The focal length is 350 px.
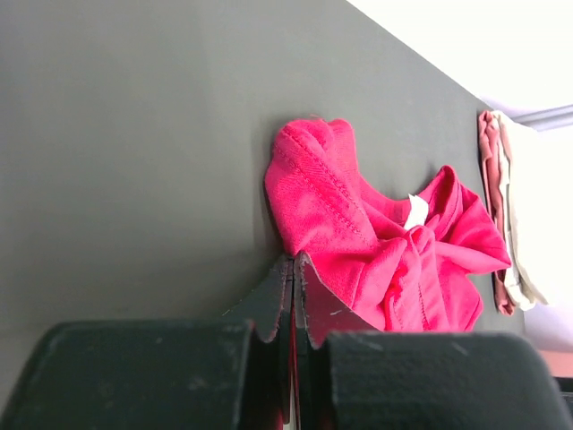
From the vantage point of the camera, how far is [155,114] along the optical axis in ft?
0.362

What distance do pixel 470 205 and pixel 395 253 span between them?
0.552ft

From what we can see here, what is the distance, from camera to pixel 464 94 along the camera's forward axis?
404 mm

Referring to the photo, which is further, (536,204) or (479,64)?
(536,204)

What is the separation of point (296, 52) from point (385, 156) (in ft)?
0.325

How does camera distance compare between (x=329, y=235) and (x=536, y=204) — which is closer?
(x=329, y=235)

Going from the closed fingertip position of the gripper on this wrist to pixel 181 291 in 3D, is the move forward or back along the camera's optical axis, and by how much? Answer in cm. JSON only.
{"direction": "back", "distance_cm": 3.5}

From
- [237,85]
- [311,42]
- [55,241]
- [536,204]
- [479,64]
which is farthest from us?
[536,204]

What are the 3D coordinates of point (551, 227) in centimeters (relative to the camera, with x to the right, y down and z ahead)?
(38.3, 1.8, 50.9)

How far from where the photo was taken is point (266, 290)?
0.326 feet

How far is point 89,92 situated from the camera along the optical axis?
9.6 centimetres

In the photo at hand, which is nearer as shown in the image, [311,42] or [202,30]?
[202,30]

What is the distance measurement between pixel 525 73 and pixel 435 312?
32.3 centimetres

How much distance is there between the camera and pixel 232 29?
13.7 centimetres

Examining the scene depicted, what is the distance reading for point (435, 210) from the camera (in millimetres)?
274

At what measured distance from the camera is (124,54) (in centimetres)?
10.4

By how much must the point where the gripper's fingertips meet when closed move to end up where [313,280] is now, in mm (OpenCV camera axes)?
(6, 1, -41)

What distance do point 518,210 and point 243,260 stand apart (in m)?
0.448

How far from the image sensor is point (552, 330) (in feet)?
2.099

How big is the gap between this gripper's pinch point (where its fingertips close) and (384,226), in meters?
0.064

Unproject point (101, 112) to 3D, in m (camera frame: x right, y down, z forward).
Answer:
(-0.053, -0.029, 0.098)

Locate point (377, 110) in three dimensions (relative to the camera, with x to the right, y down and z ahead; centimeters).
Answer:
(5.7, -7.0, 23.1)

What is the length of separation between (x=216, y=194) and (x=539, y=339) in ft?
2.447

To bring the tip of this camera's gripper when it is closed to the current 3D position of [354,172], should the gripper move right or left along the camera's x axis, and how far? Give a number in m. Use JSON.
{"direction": "right", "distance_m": 0.031}

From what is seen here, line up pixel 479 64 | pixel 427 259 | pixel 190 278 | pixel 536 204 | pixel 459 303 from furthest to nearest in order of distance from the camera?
pixel 536 204
pixel 479 64
pixel 459 303
pixel 427 259
pixel 190 278

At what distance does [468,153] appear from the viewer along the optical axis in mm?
406

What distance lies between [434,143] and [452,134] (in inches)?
2.38
